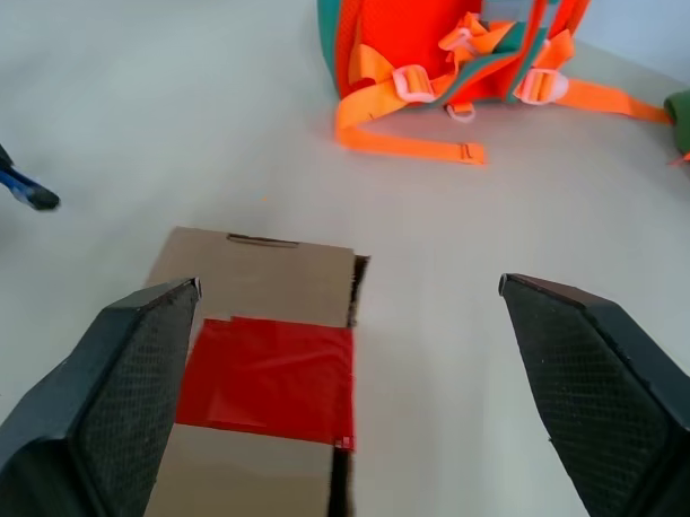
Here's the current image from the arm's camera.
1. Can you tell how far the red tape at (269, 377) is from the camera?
6.3 inches
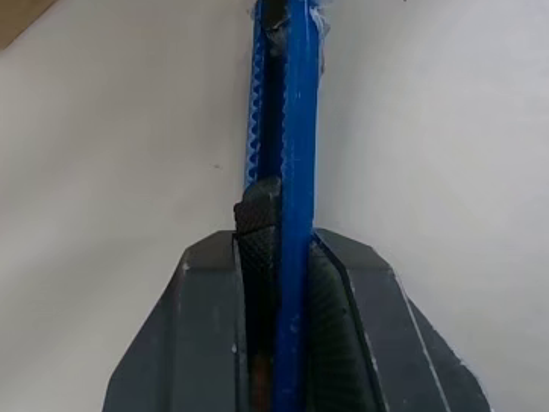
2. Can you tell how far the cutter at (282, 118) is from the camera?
3.9 inches
